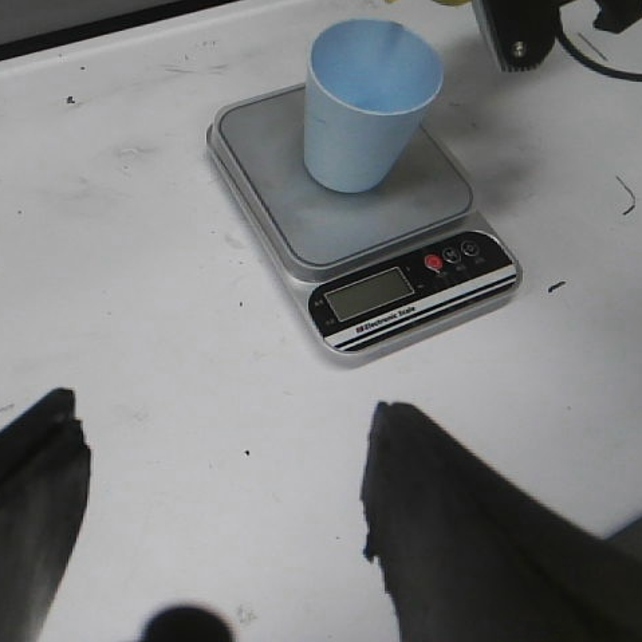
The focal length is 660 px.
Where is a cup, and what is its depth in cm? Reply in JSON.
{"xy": [375, 75], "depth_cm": 40.0}
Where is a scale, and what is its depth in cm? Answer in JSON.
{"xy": [388, 266], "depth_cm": 41.6}
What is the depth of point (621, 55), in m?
0.574
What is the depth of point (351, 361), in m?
0.404
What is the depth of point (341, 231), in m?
0.410
